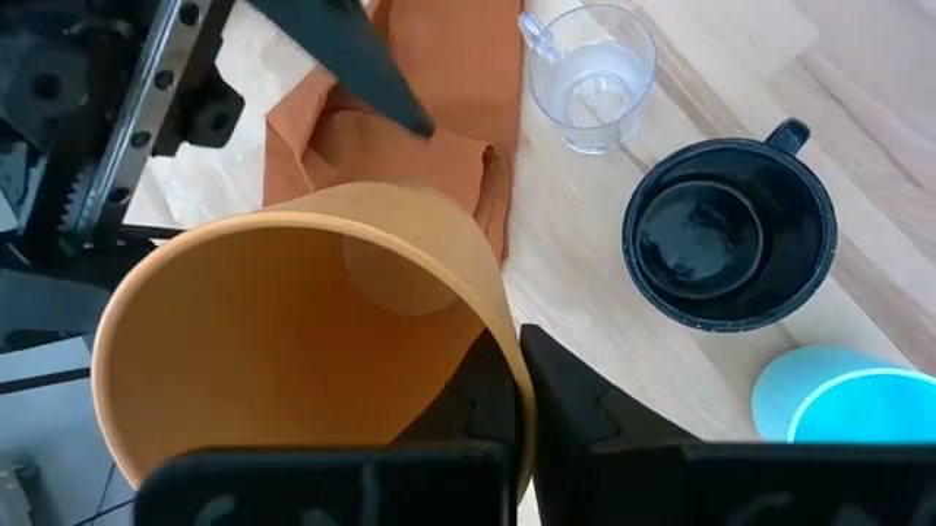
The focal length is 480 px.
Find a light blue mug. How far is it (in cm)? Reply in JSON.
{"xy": [879, 389], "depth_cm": 26.5}
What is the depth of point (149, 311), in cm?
9.0
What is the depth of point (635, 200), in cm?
25.7
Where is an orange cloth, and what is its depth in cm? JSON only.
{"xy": [337, 145], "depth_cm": 38.8}
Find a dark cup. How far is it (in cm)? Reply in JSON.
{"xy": [729, 218], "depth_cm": 32.4}
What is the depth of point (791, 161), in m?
0.233
